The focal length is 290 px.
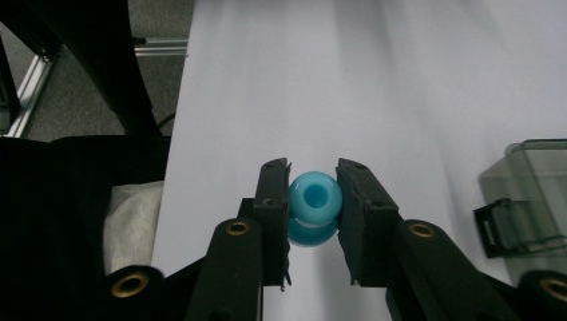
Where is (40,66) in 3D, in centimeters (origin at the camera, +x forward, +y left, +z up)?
(108.5, 91.1, 35.4)

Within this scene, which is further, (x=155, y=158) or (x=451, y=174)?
(x=155, y=158)

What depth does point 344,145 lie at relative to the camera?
19.4cm

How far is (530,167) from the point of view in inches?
5.45

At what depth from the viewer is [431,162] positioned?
187mm

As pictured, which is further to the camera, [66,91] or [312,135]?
[66,91]

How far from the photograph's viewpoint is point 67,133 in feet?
3.175

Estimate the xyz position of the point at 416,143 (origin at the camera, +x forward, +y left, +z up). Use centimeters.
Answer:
(19.3, -8.9, 1.1)

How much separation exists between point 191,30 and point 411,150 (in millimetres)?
199

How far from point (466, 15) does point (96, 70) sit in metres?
0.384

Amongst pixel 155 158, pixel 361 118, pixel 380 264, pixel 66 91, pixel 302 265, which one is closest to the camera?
pixel 380 264

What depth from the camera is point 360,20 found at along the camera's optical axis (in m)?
0.245

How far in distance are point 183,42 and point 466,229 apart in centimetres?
120.2

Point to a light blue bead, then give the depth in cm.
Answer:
[312,198], 8.3 cm

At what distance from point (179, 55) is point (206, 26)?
3.166ft

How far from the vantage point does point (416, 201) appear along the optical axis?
17.6 cm

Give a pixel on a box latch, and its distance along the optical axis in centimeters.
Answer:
(499, 226), 14.7 centimeters

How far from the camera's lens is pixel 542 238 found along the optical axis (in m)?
0.129

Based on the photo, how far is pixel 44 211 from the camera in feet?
0.755
